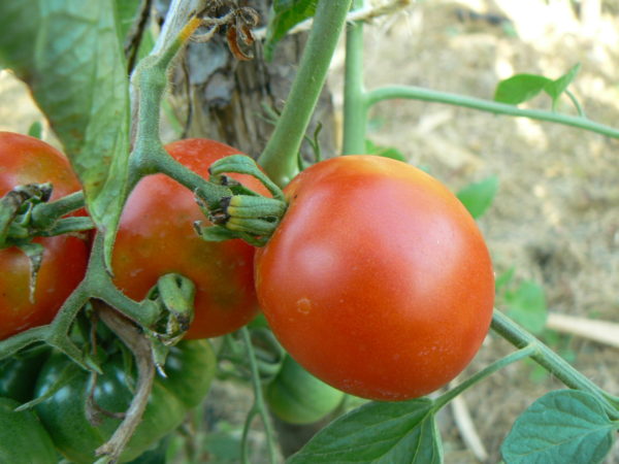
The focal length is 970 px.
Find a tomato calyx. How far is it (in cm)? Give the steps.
Location: (241, 204)
Opposite edges: (238, 155), (243, 239)
Apparent span = √((243 − 238)² + (239 − 155)²) = 84 px
Actual span ≈ 2.1 cm
Distance = focal length × actual span ÷ apparent span = 970 × 2.1 ÷ 84 = 24.2 cm
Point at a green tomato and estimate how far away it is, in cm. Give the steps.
Location: (300, 395)
Opposite edges: (269, 384), (335, 407)
Apparent span = √((335 − 269)² + (407 − 384)²) = 70 px
Actual span ≈ 2.9 cm
Distance = focal length × actual span ÷ apparent span = 970 × 2.9 ÷ 70 = 40.2 cm
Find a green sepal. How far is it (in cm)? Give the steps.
Location: (243, 169)
Opposite edges: (215, 162), (283, 193)
Apparent span = √((283 − 215)² + (193 − 162)²) = 75 px
Actual span ≈ 1.9 cm
Distance = focal length × actual span ÷ apparent span = 970 × 1.9 ÷ 75 = 24.6 cm
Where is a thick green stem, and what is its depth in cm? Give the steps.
Location: (548, 358)
Opposite edges: (492, 317), (616, 409)
Apparent span = √((616 − 492)² + (409 − 317)²) = 154 px
Actual span ≈ 4.3 cm
Distance = focal length × actual span ÷ apparent span = 970 × 4.3 ÷ 154 = 27.1 cm
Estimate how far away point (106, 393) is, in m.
0.29
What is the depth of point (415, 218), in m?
0.24
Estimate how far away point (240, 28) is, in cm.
24.7
